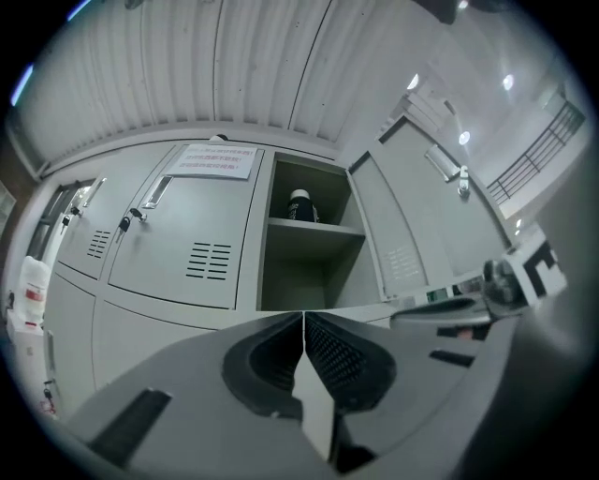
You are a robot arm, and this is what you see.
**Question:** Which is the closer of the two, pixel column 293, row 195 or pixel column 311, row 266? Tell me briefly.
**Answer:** Pixel column 293, row 195, it seems.

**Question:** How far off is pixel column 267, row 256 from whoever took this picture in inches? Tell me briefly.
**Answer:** Looks like 21.2 inches.

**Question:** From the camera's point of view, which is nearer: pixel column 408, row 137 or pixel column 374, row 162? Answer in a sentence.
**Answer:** Pixel column 408, row 137 is in front.

